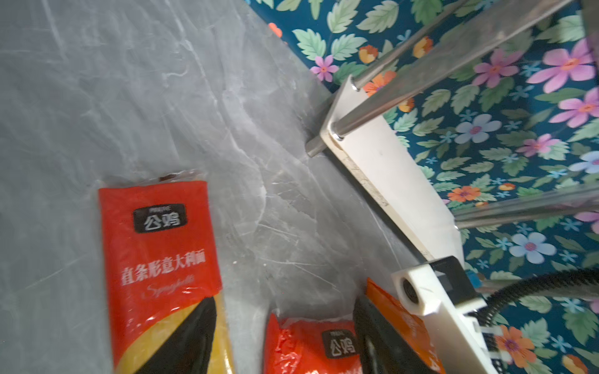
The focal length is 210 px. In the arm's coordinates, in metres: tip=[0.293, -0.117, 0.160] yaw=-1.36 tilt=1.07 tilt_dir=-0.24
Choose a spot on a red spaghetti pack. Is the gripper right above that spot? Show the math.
Red spaghetti pack: pixel (177, 289)
Where the gripper would land: (192, 300)
Error right in the image ≈ -0.019 m
Error up in the image ≈ 0.009 m
Image right, in the arm's axes = (cos(yaw), sin(yaw)) = (cos(-1.36), sin(-1.36)) = (0.209, -0.978)
Image up, in the arm's axes = (-sin(yaw), cos(yaw)) = (0.978, 0.209)
Move = error right * image right + error up * image up = -0.019 * (0.209, -0.978) + 0.009 * (0.978, 0.209) = (0.005, 0.020) m
Goal = tip + move = (0.293, -0.117) + (0.005, 0.020) = (0.298, -0.097) m
Distance to move = sqrt(0.005^2 + 0.020^2) = 0.021 m
Lined up (within 0.02 m)? 0.021 >= 0.02, so no
